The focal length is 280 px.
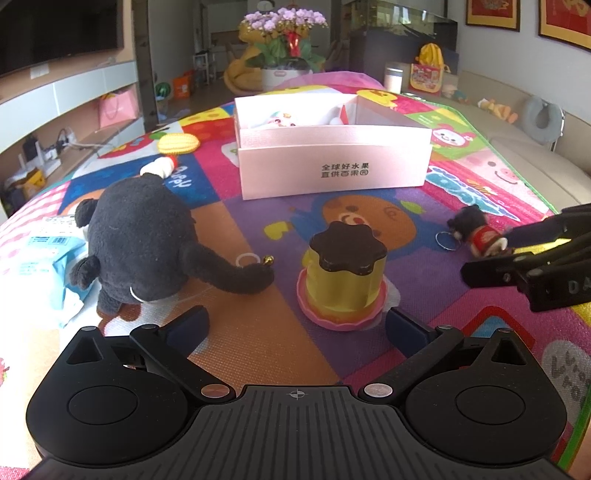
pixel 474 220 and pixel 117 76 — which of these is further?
pixel 117 76

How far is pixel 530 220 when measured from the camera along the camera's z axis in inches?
10.64

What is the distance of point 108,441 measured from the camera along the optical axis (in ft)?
0.115

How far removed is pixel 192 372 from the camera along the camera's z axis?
0.221 ft

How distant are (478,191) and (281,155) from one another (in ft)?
0.914

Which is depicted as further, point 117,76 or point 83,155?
point 117,76

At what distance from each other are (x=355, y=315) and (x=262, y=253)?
0.274 ft

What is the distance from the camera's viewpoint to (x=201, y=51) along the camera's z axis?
4.557 meters

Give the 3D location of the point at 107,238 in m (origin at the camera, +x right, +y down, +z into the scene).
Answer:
(-0.099, -0.003, 0.122)

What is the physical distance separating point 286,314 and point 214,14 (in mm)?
6556

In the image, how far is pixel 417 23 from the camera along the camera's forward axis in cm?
187.9

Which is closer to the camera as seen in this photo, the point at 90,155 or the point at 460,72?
the point at 90,155

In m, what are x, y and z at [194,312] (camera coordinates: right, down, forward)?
(-0.047, 0.032, 0.121)

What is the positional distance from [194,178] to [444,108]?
66.5cm

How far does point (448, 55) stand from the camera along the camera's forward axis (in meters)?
1.822

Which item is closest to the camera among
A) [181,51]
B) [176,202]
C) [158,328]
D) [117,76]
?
[158,328]

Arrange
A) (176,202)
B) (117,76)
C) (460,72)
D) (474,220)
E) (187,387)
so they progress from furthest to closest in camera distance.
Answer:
(460,72)
(117,76)
(474,220)
(176,202)
(187,387)

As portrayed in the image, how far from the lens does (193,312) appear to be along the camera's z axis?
0.120 metres

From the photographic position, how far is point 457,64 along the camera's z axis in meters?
1.854

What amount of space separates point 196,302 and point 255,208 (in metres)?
0.111

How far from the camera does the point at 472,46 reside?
1612 millimetres

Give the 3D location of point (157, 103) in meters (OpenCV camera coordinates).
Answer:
(-1.397, -1.409, 2.272)

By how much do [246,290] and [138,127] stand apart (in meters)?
2.386
